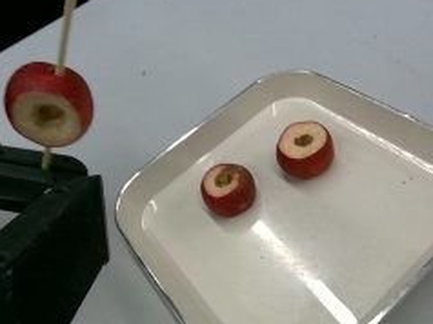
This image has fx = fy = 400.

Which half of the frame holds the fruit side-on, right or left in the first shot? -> Left.
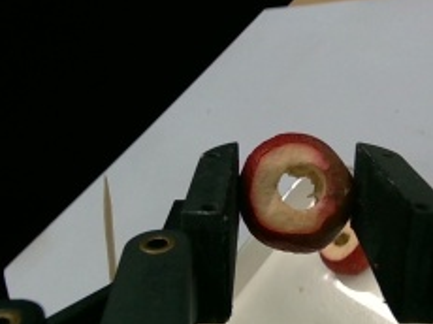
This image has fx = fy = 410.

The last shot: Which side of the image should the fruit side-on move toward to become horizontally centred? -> Left.
